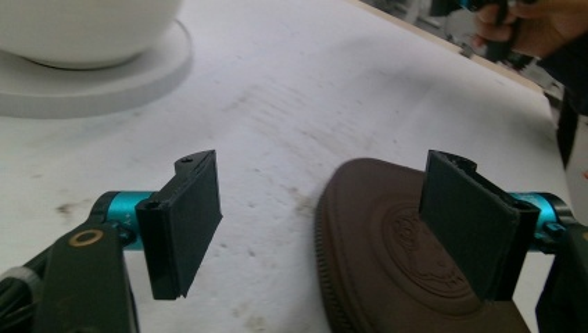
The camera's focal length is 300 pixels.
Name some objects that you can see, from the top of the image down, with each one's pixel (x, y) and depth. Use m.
white round bowl: [58, 33]; 0.145 m
white round coaster: [28, 89]; 0.162 m
brown leather zipper case: [400, 249]; 0.155 m

